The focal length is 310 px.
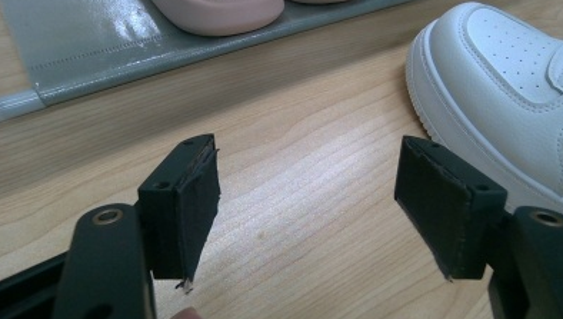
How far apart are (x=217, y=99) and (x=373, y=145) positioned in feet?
0.346

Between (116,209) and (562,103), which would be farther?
(562,103)

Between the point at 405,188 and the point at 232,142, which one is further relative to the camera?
the point at 232,142

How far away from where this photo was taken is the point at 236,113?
0.646ft

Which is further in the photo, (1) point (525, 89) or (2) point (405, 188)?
(1) point (525, 89)

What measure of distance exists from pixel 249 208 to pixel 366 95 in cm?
12.2

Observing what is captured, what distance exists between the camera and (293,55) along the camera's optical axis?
23.1 centimetres

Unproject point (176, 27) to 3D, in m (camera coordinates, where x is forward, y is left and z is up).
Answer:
(0.217, 0.073, 0.091)

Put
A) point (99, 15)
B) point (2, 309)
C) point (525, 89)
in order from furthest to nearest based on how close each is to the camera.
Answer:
point (99, 15) → point (525, 89) → point (2, 309)

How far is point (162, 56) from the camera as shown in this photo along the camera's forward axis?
201 mm

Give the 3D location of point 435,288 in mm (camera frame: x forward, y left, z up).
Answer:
(164, -83, -69)

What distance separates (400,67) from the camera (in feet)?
0.806

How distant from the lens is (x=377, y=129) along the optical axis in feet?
0.691

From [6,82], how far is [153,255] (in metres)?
0.171

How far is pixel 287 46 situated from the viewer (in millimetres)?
235

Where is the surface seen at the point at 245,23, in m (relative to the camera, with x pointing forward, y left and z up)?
(0.206, 0.024, 0.090)

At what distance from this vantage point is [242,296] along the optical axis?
5.75 inches

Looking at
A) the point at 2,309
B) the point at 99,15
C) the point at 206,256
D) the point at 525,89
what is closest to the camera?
the point at 2,309

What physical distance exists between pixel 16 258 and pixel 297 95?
17.2 centimetres

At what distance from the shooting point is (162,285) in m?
0.142

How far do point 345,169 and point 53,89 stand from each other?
0.568ft

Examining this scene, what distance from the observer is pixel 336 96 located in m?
0.219
